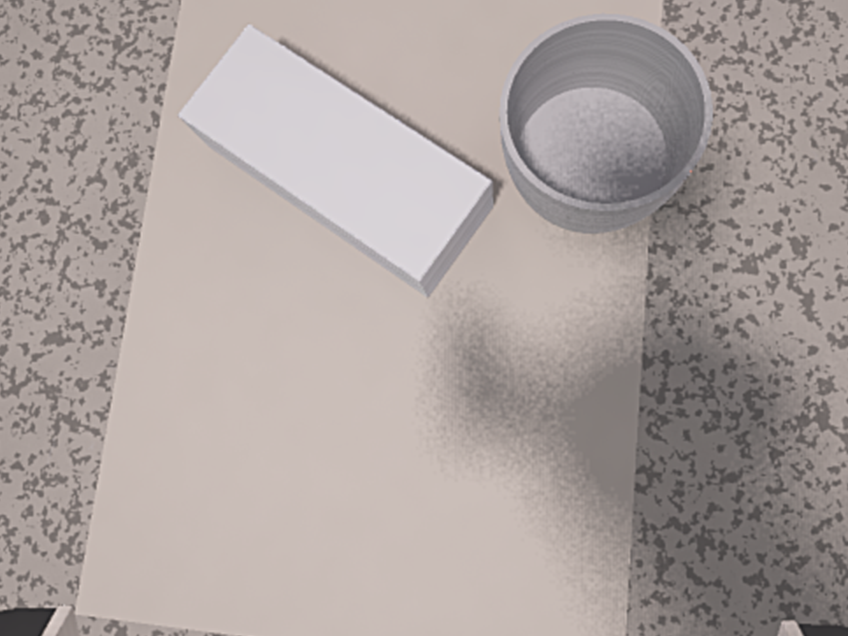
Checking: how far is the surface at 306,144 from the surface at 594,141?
125 mm

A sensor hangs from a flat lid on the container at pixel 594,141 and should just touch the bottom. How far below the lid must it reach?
47 mm

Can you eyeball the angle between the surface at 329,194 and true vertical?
90 degrees

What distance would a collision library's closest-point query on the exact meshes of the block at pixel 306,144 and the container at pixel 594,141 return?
9 mm

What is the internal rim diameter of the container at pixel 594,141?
74 mm

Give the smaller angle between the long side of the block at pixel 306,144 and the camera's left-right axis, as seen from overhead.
36 degrees

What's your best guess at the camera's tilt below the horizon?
79 degrees

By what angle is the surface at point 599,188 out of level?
0 degrees

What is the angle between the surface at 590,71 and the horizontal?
80 degrees

